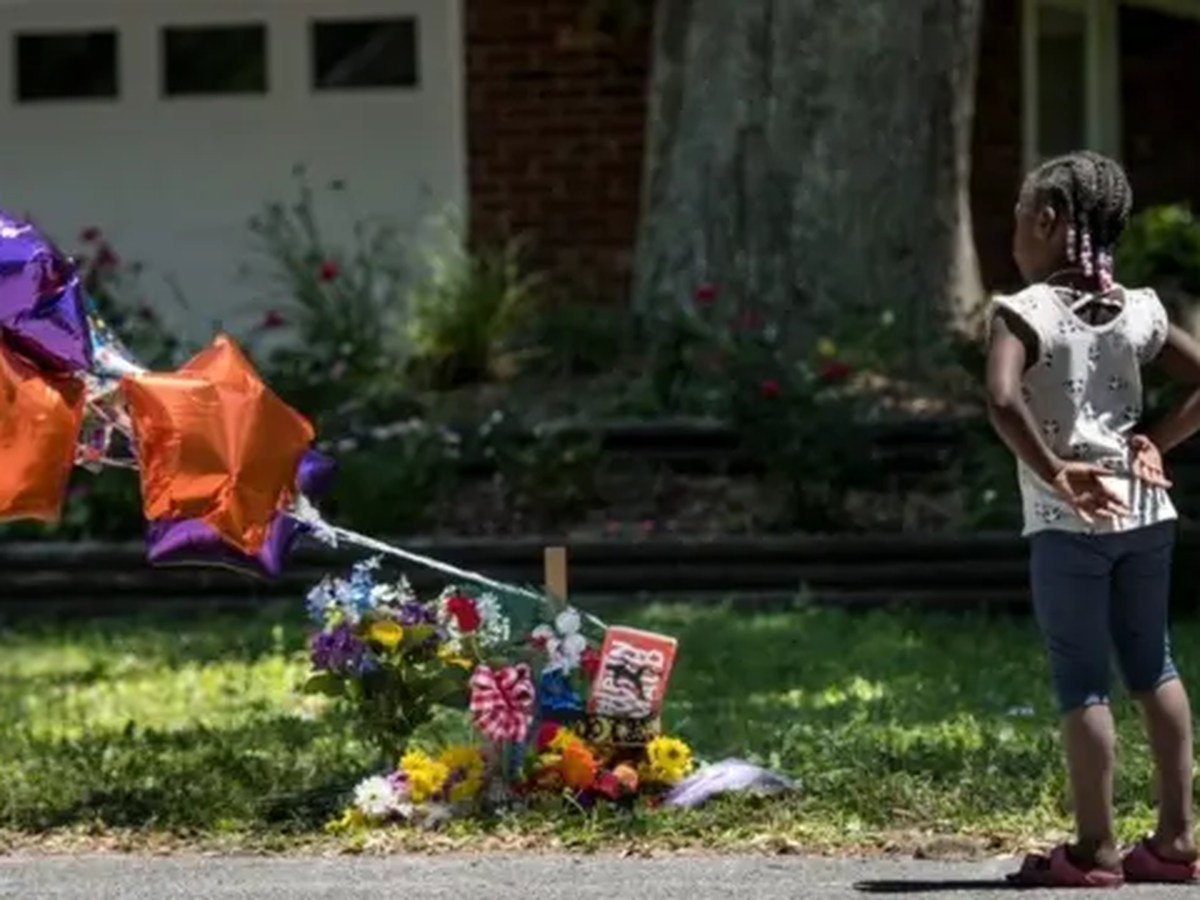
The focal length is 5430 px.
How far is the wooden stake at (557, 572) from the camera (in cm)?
1379.7
